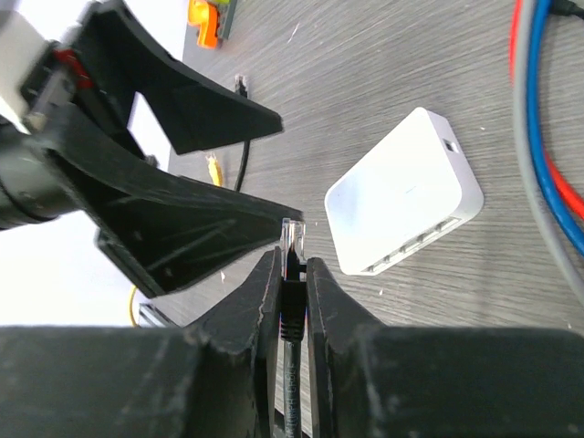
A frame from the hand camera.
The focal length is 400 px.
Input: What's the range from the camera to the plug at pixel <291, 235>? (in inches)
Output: 5.7 inches
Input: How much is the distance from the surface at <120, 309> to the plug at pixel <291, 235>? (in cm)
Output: 76.2 centimetres
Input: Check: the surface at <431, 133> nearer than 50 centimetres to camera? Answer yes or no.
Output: yes
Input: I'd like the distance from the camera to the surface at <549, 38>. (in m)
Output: 0.195 metres
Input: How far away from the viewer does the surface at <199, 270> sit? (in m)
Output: 0.201 metres
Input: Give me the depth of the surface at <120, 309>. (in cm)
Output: 80.1 centimetres
